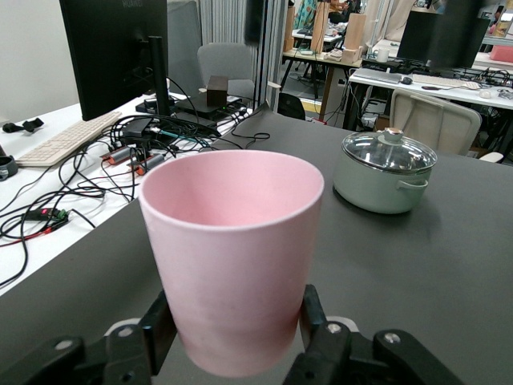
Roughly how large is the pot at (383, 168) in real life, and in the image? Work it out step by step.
True size ~ 21.7 cm
Edge pixels: (341, 155), (427, 184)
Size in pixels = sqrt((427 - 341)**2 + (184 - 155)**2) = 91 px
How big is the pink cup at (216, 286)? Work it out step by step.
True size ~ 10.0 cm
Edge pixels: (203, 369), (238, 150)
Size in pixels = sqrt((238 - 203)**2 + (369 - 150)**2) = 222 px
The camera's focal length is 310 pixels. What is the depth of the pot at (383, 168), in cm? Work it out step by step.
Distance from the camera = focal length * true size / size in pixels = 310 * 21.7 / 91 = 73.9 cm
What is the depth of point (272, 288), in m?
0.103
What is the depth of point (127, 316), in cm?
51.7
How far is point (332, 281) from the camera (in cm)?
61.2
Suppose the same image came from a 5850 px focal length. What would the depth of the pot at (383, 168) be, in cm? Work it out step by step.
Distance from the camera = focal length * true size / size in pixels = 5850 * 21.7 / 91 = 1395.0 cm
